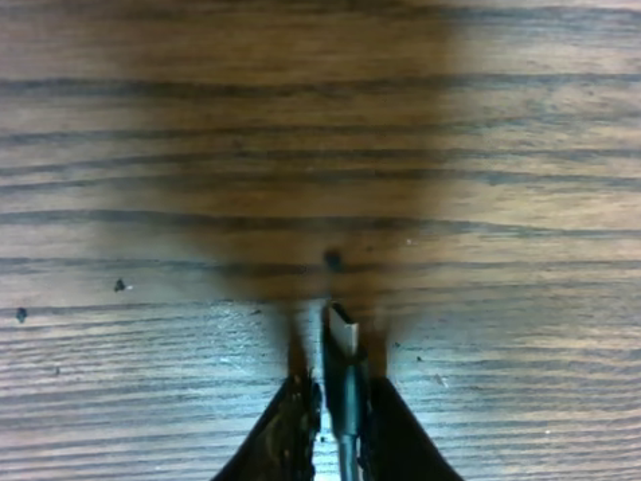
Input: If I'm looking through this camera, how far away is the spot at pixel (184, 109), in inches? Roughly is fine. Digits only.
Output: 3
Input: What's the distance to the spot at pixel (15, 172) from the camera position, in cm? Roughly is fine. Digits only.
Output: 8
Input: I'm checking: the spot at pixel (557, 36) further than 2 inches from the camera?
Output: yes
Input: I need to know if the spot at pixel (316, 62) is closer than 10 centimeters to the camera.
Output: yes
